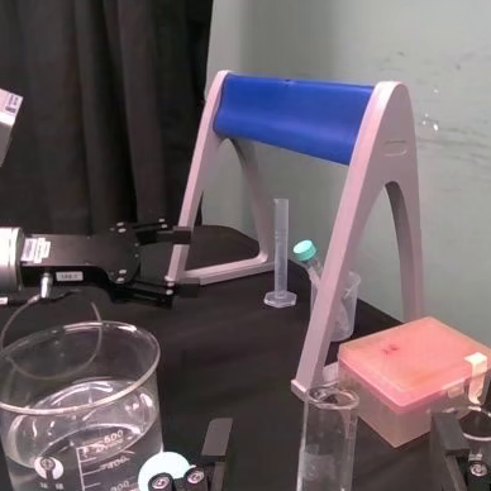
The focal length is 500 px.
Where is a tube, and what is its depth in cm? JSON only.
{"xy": [327, 458], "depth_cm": 16.5}
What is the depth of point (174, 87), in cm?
94.6
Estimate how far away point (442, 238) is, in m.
0.86
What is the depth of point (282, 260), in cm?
61.9
